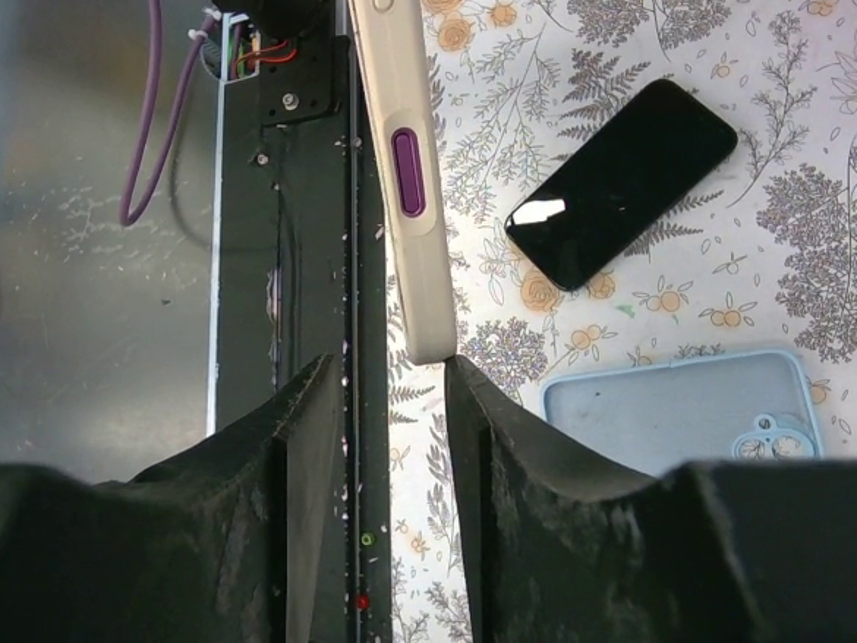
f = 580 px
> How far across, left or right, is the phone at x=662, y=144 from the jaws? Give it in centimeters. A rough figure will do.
right: 18 cm
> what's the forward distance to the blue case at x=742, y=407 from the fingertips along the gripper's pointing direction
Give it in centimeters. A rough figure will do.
approximately 9 cm
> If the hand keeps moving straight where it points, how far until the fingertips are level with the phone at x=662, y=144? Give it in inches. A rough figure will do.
approximately 9 in
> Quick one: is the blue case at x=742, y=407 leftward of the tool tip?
no
